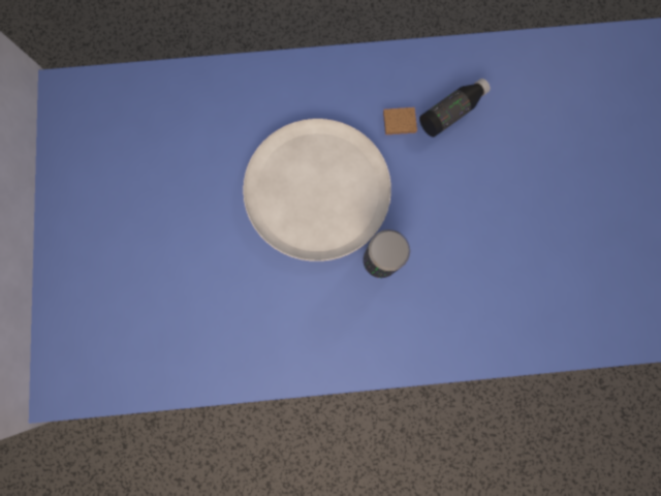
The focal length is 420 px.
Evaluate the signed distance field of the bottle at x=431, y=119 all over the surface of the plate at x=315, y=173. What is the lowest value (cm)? 10.4 cm
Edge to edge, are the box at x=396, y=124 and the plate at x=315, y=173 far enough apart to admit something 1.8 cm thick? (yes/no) yes
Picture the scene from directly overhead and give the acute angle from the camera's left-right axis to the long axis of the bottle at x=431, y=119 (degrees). 37°
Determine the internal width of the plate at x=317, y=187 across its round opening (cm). 27.0 cm
